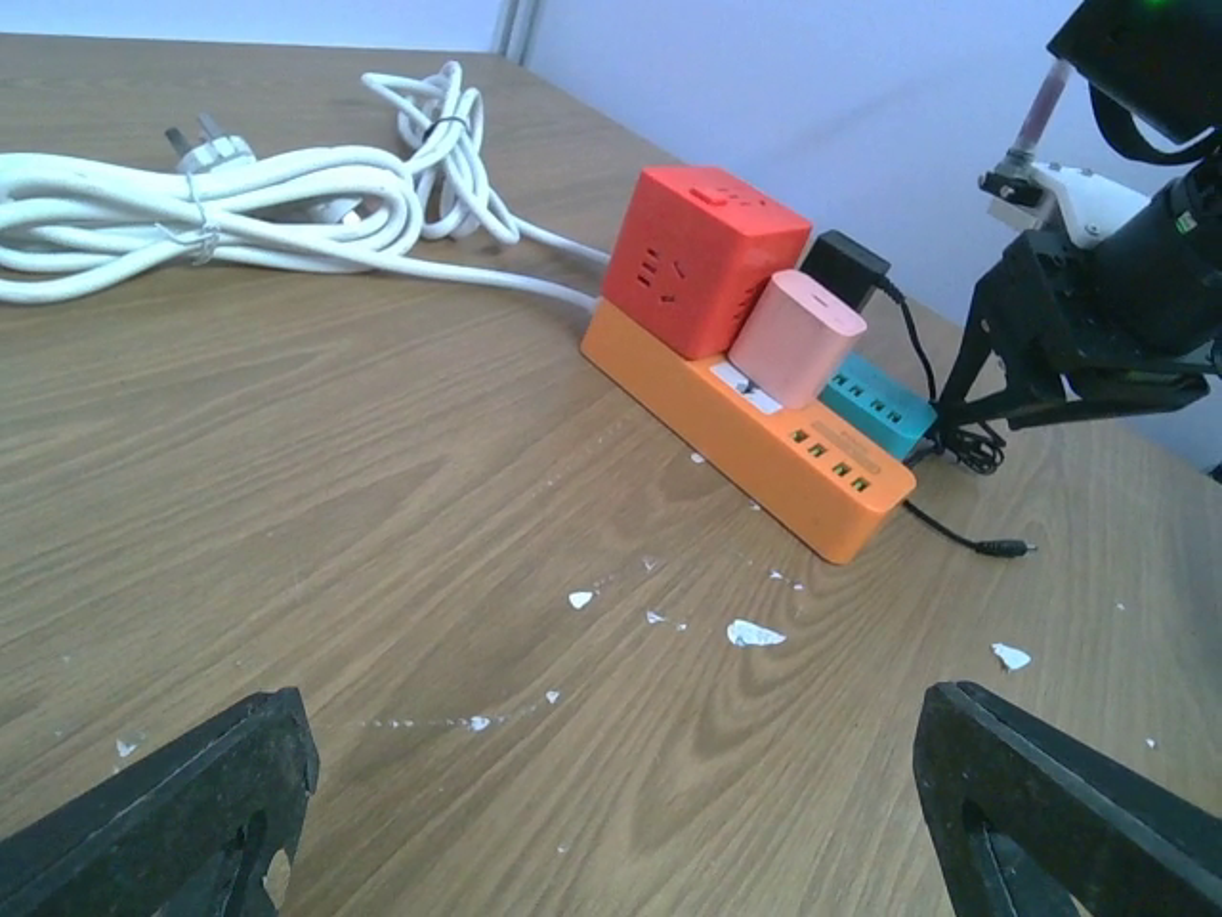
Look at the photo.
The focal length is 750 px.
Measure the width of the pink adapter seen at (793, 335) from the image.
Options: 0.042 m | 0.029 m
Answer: 0.042 m
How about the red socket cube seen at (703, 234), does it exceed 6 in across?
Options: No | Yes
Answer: No
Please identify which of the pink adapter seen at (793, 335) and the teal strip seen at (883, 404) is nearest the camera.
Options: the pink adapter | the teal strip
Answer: the pink adapter
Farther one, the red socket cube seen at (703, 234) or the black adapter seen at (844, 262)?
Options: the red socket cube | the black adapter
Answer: the black adapter
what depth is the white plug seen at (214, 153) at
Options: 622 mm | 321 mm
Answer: 321 mm
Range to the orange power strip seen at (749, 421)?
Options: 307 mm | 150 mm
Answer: 307 mm
